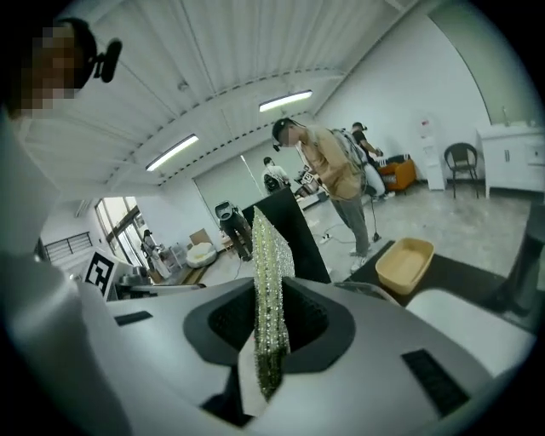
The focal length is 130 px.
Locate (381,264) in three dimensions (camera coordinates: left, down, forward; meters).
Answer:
(-0.294, 0.136, 0.272)

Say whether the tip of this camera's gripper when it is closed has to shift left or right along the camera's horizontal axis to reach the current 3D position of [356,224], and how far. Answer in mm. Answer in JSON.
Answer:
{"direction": "right", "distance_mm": 839}

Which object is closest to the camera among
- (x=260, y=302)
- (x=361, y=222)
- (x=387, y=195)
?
(x=260, y=302)

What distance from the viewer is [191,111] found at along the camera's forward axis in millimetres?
1632

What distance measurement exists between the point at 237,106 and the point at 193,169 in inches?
94.03

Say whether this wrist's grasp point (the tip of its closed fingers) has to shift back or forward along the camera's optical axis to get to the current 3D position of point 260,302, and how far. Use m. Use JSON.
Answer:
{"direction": "back", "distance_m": 0.019}

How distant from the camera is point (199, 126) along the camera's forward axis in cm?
211.9

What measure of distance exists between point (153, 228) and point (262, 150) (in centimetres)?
453.0

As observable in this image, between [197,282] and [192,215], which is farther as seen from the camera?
[192,215]

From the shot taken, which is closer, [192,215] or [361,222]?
[361,222]

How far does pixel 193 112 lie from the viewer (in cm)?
164.7

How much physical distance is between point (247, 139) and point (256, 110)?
47.53 inches

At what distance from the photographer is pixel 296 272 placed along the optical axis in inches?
35.92

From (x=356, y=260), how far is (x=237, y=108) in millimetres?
3367

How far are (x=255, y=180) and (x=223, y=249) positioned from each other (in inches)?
96.63

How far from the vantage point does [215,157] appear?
3.58m

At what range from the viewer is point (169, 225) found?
349.9 cm

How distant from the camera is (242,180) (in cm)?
395.8

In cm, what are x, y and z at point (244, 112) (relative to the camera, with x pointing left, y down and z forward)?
(64.2, -234.1, 245.1)

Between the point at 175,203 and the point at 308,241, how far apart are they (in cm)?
428.1

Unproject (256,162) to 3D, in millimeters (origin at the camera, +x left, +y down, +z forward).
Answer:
(522, -1707, 3980)

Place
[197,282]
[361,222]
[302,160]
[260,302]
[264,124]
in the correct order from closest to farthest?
1. [260,302]
2. [361,222]
3. [197,282]
4. [264,124]
5. [302,160]

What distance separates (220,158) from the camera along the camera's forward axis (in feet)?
11.84

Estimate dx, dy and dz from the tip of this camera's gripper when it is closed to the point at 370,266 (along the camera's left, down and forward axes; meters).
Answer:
(-0.317, 0.113, 0.222)

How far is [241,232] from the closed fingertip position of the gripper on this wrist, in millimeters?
2541

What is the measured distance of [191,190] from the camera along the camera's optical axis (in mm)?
3579

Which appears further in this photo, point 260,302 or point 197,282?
point 197,282
